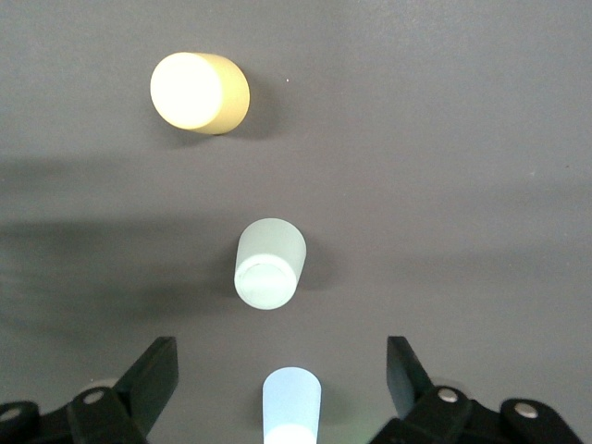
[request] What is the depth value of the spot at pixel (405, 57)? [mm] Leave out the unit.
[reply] 345
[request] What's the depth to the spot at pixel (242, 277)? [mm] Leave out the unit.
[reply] 324
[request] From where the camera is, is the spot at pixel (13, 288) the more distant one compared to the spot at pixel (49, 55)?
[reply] yes
